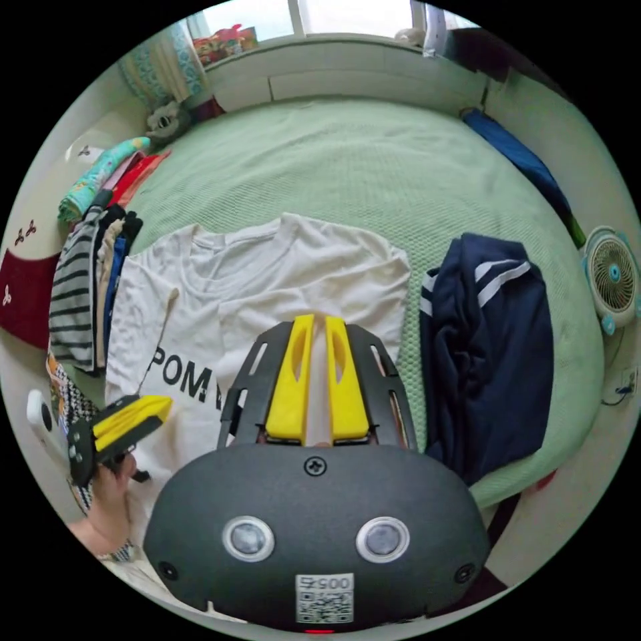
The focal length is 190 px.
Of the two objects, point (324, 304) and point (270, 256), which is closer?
point (324, 304)

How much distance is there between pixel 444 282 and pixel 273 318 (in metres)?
0.185

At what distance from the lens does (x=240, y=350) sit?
197 millimetres

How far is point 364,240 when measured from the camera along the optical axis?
205mm

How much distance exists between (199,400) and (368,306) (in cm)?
22.8

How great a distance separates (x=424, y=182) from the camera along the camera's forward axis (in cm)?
24.3

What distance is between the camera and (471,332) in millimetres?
135

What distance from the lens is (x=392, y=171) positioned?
0.845 ft

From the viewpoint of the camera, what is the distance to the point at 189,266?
24.3 cm

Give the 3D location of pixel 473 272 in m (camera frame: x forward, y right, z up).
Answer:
(0.146, 0.152, 0.052)

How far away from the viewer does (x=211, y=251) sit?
24.3cm

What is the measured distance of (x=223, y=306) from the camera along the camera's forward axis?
214 mm

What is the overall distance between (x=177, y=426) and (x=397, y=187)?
1.577 feet

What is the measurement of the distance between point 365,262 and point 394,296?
0.164 ft

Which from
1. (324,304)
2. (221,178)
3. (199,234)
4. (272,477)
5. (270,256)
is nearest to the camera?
(272,477)

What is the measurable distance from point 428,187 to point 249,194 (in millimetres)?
314

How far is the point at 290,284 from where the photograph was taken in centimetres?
20.6

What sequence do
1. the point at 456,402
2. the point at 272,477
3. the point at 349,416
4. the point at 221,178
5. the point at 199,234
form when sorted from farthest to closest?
the point at 221,178, the point at 199,234, the point at 456,402, the point at 349,416, the point at 272,477

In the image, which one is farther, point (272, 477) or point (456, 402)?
point (456, 402)

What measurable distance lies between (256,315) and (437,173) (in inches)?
16.50

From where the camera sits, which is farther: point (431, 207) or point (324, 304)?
point (431, 207)

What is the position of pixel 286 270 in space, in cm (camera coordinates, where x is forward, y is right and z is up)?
(21.1, -4.2, 6.4)

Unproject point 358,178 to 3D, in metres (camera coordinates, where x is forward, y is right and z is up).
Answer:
(0.255, 0.062, 0.245)
